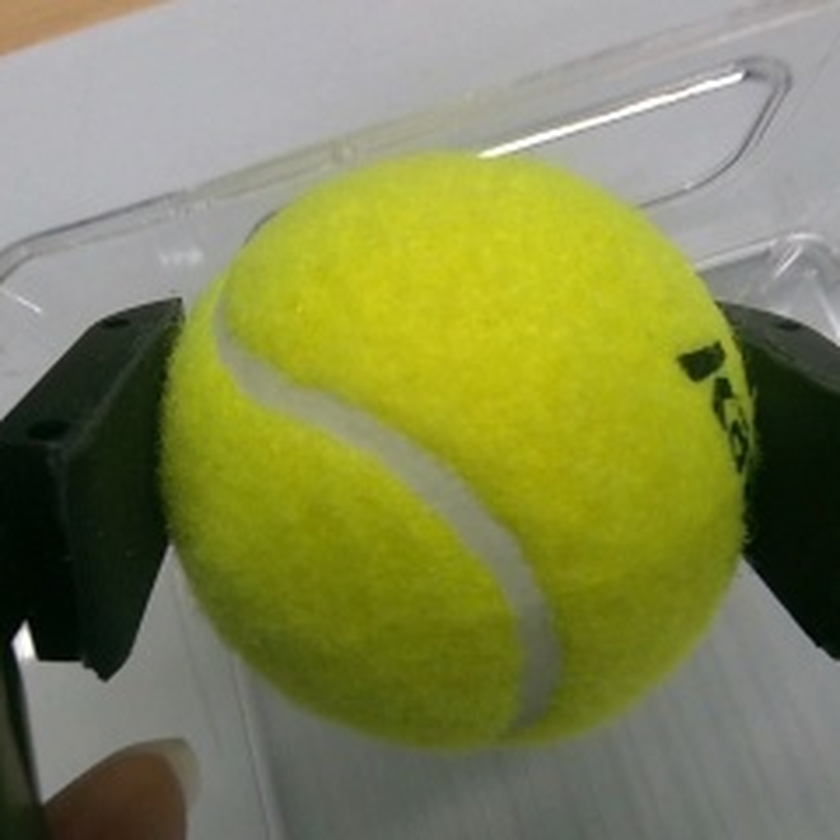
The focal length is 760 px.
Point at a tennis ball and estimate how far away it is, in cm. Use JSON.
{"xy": [456, 456], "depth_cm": 7.2}
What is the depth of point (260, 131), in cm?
19.7
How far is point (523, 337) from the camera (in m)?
0.073
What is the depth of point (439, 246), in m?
0.077
